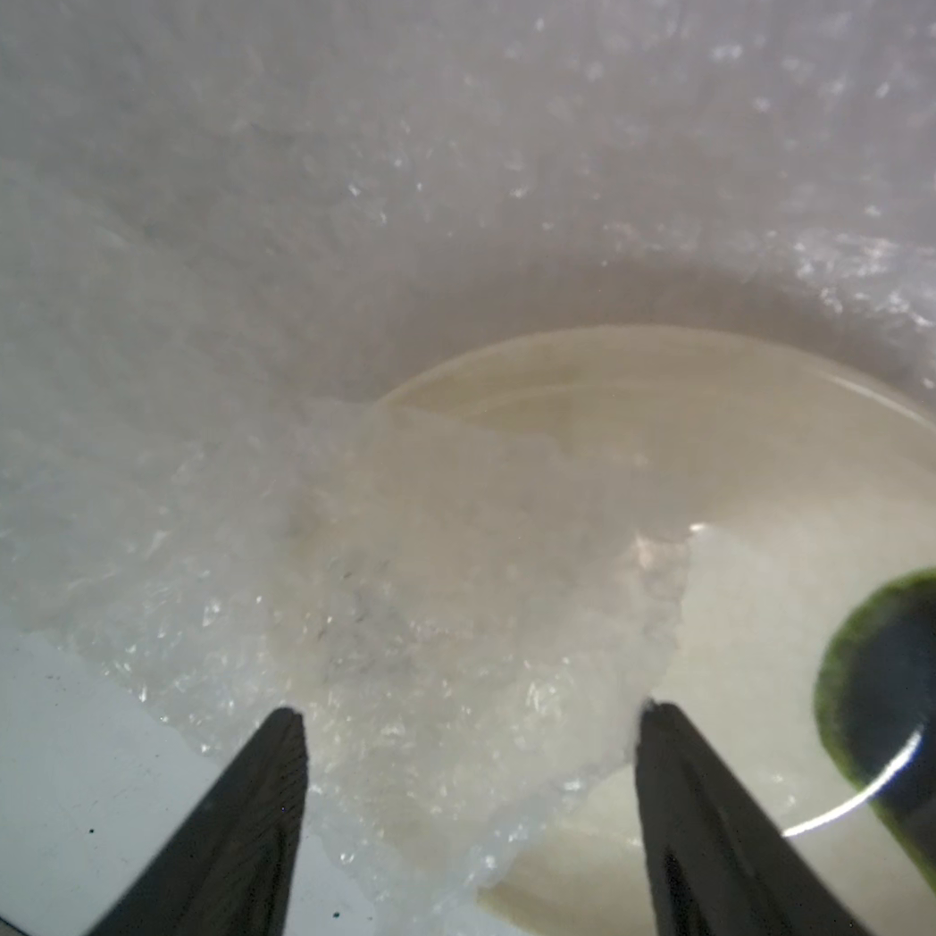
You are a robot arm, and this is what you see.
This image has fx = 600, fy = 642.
| in-plane offset from the gripper's centerline to the cream plate at (790,474) (centimeters) | right by 5.6 and up by 2.7 |
| the cream plate at (790,474) approach depth from fingertips (centimeters) | 2.9 |
